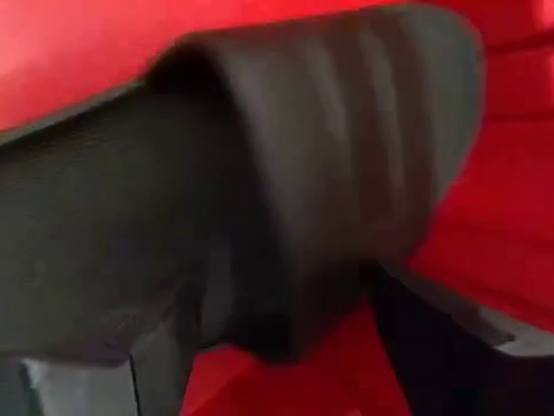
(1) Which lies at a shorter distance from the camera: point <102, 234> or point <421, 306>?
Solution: point <421, 306>
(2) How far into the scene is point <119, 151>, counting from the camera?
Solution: 0.130 m
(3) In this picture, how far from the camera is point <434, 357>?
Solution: 0.075 m
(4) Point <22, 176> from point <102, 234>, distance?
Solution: 0.032 m
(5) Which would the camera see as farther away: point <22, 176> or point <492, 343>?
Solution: point <22, 176>
